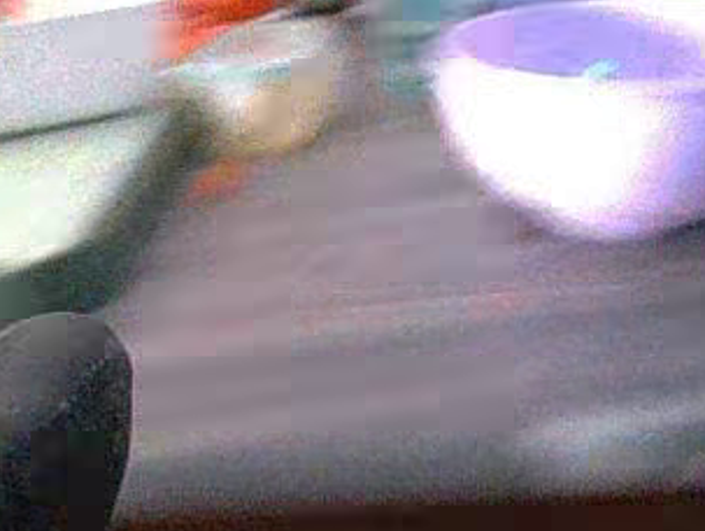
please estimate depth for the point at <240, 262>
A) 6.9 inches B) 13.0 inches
B
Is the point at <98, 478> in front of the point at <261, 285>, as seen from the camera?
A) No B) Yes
B
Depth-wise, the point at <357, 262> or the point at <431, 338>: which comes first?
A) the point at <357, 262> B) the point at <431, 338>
B
